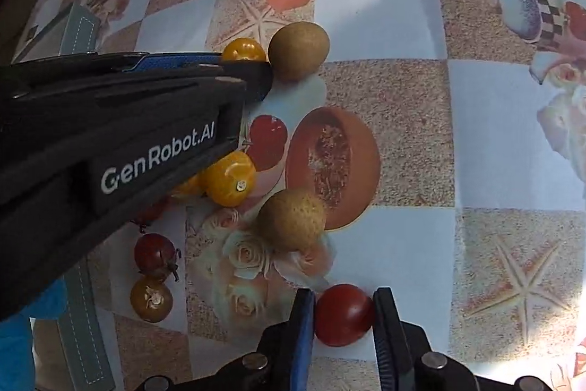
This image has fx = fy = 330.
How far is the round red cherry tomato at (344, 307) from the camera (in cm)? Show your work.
True size ≈ 2.3 cm
Opposite edges: (344, 283), (344, 346)
Size in pixels = 346 - 283 = 63 px
Distance from the camera = focal length × true size / size in pixels = 330 × 2.3 / 63 = 12.0 cm
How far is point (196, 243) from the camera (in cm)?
14.8
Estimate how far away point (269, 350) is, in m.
0.08
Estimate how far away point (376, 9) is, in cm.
13.5
